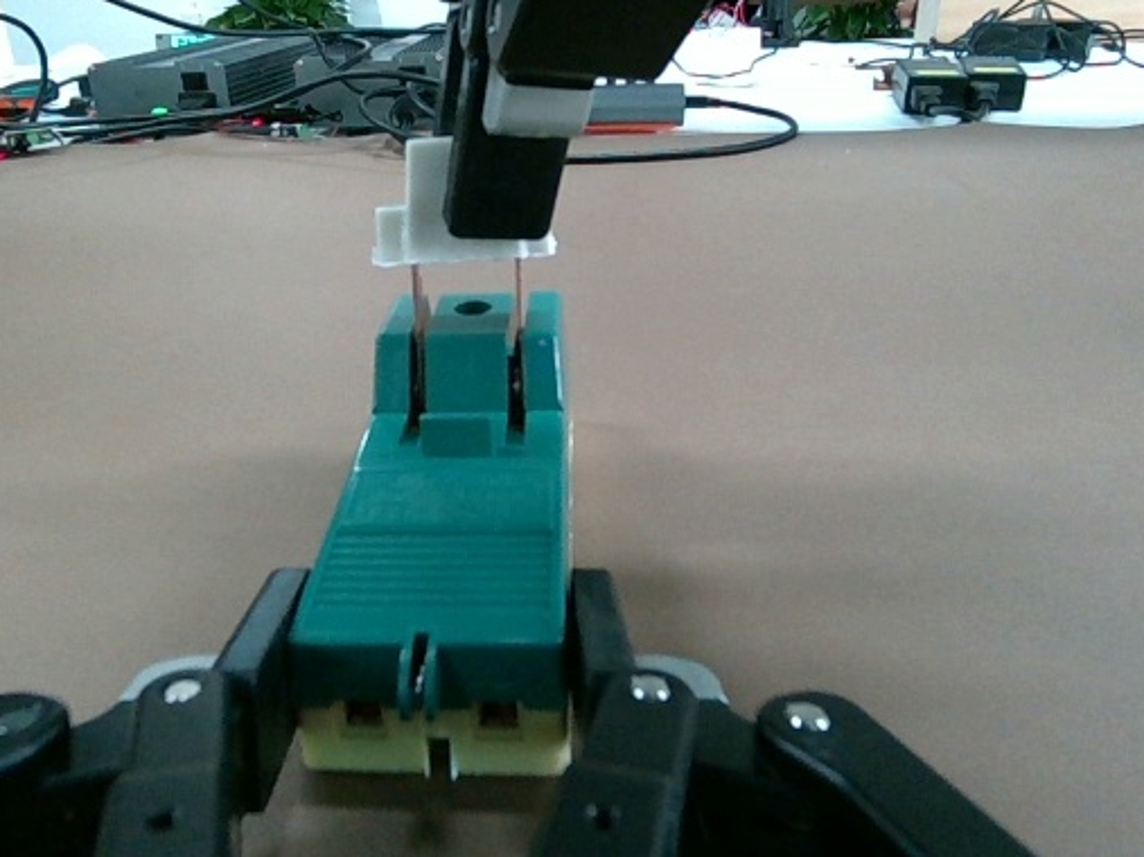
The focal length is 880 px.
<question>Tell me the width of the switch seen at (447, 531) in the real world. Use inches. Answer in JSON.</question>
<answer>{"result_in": 1.7}</answer>
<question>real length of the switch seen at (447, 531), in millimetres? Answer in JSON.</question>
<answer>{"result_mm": 89}</answer>
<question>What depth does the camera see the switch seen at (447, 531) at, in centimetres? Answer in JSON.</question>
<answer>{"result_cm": 15.3}</answer>
